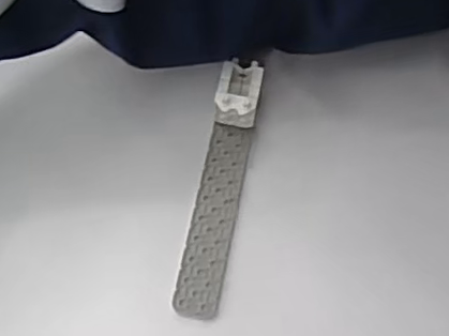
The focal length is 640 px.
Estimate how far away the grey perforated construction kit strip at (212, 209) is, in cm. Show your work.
Endpoints: (234, 126), (192, 318)
True size ~ 11.9 cm
Size in the image = sqrt((234 - 192)**2 + (318 - 126)**2) = 197 px
Distance from the camera = focal length * true size / size in the image = 640 * 11.9 / 197 = 38.7 cm
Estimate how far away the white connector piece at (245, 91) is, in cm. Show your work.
Endpoints: (236, 62), (236, 114)
True size ~ 3.2 cm
Size in the image = 114 - 62 = 52 px
Distance from the camera = focal length * true size / size in the image = 640 * 3.2 / 52 = 39.4 cm
